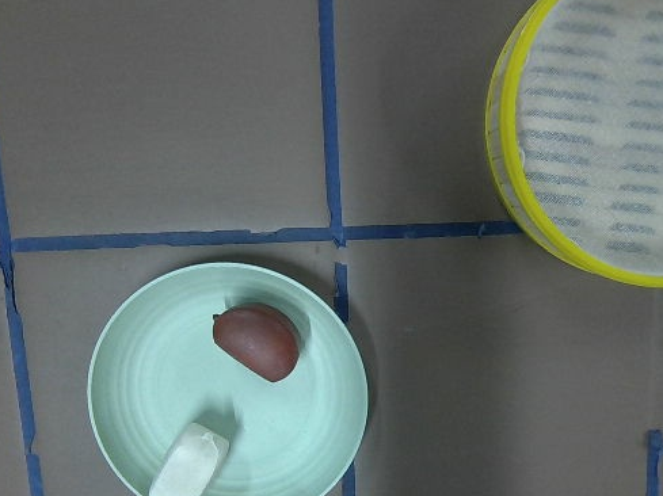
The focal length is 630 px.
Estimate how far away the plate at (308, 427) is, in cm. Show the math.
True span ≈ 20.0 cm
Edges: (88, 383), (368, 406)
Apparent span = √((368 - 88)² + (406 - 383)²) = 281 px
Distance from the camera = focal length · true span / apparent span = 630 · 20.0 / 281 = 44.8 cm
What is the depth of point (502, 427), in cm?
49.0
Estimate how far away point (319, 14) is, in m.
0.435
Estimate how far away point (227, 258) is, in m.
0.462
